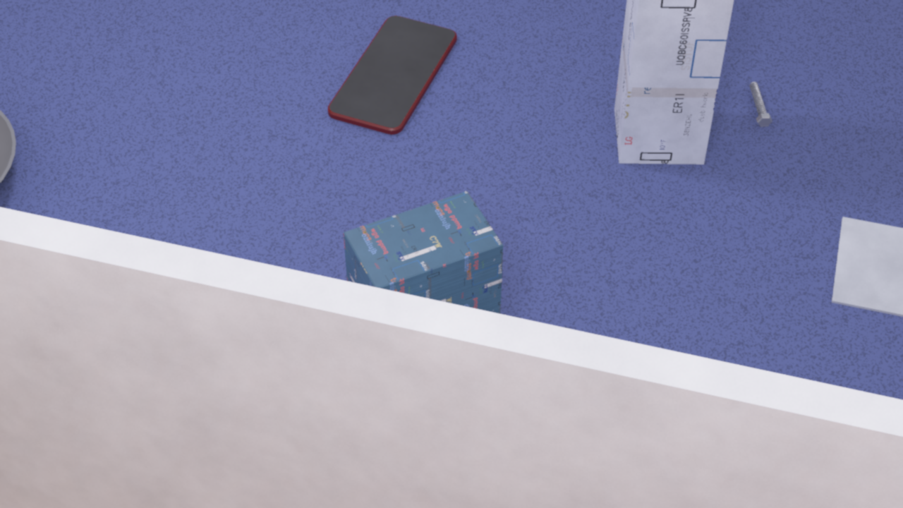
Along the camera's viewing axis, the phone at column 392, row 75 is 1.4 metres out.
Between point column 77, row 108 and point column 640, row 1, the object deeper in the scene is point column 77, row 108.
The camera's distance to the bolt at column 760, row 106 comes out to 1.4 metres.
